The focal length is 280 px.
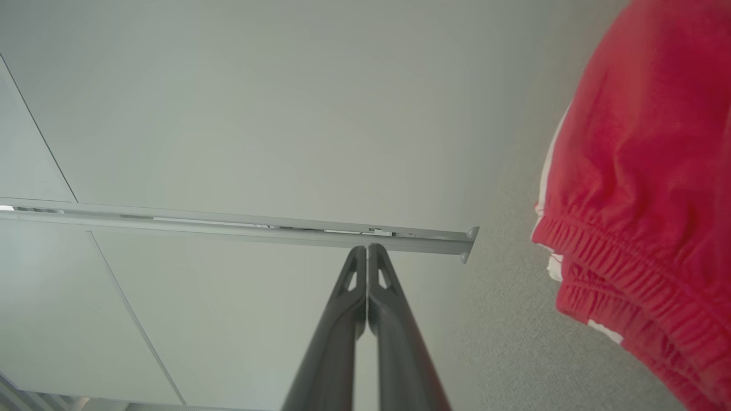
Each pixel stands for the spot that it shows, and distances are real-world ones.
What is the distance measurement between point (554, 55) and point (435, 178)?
1.425 ft

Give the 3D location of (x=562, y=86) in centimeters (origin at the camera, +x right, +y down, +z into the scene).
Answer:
(16.3, -11.6, 22.9)

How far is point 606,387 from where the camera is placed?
0.170 meters

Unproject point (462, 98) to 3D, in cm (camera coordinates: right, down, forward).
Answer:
(20.2, -26.7, 58.5)

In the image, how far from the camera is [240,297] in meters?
0.935

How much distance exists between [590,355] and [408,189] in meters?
0.547

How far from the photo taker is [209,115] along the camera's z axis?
639mm

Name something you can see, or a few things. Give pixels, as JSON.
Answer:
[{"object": "garment", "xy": [645, 189]}]

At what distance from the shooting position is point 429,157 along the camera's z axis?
654mm

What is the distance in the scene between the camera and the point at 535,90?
0.270m

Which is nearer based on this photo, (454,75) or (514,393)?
(514,393)

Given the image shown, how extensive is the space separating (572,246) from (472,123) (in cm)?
57.1

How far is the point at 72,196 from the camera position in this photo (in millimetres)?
771

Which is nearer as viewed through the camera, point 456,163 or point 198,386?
point 456,163

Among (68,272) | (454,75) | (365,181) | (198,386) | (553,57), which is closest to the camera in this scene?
(553,57)

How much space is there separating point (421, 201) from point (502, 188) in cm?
38.8

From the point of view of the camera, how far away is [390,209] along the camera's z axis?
0.730 meters

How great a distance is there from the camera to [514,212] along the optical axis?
11.56 inches
